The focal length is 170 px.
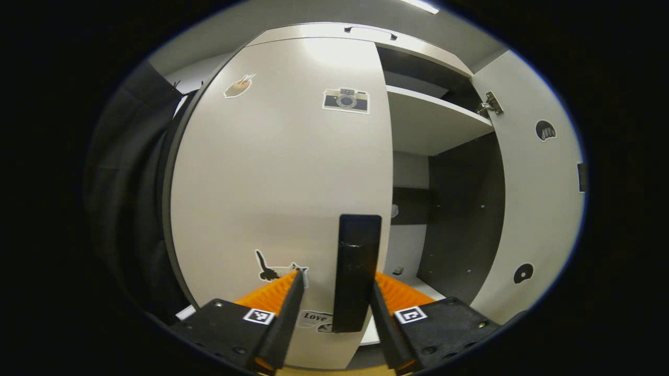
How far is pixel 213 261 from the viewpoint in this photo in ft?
0.447

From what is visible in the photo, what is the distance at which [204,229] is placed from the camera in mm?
138

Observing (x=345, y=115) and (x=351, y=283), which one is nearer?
(x=351, y=283)

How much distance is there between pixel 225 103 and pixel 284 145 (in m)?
0.119

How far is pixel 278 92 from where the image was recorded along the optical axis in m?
0.156

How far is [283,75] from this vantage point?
0.159 meters

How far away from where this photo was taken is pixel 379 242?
11.2cm

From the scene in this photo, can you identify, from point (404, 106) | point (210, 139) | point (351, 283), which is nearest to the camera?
point (351, 283)

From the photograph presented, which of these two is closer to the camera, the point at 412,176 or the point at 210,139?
the point at 210,139

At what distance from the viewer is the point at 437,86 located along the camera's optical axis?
0.286 metres

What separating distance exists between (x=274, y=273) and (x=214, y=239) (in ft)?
0.254

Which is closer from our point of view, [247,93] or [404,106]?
[247,93]

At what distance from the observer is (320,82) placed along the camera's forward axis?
0.160 metres

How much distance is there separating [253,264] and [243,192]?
0.083 meters

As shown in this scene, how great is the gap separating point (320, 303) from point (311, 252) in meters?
0.074

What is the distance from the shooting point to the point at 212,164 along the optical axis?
144mm

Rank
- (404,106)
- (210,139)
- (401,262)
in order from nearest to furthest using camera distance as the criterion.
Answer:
(210,139)
(404,106)
(401,262)

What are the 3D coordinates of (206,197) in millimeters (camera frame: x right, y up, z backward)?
(-136, -9, -141)

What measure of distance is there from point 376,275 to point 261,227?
0.114 metres

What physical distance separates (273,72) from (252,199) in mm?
189

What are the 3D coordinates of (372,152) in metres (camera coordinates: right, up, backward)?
(0.038, 0.042, -0.155)

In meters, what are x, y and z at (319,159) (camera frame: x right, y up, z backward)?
(-0.013, 0.033, -0.152)

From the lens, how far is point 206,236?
5.42 inches
